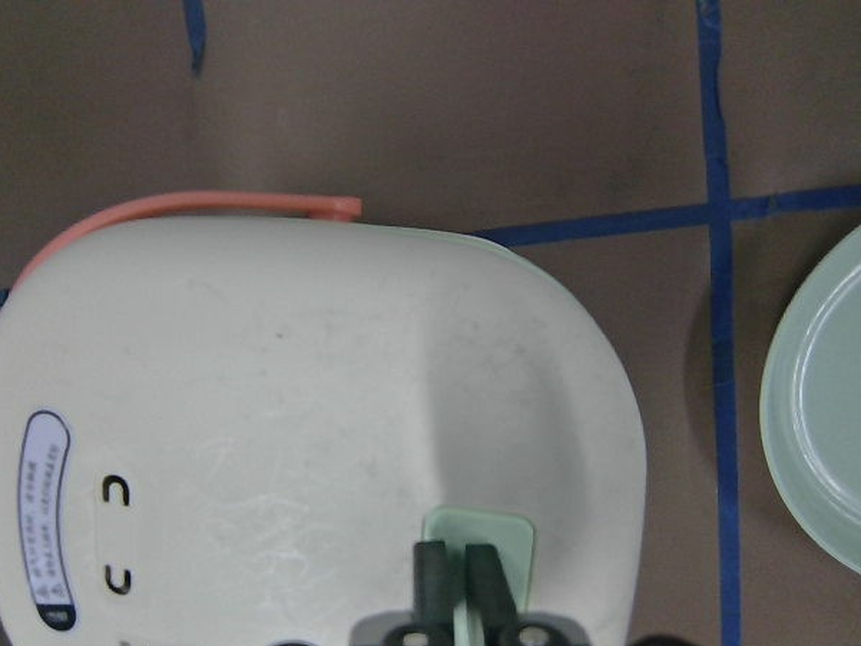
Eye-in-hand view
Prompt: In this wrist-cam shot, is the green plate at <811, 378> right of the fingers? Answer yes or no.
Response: yes

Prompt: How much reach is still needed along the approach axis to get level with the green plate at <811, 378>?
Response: approximately 0.151 m

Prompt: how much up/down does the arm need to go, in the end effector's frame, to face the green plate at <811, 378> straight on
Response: 0.028 m up

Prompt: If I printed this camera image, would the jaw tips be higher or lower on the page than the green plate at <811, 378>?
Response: lower

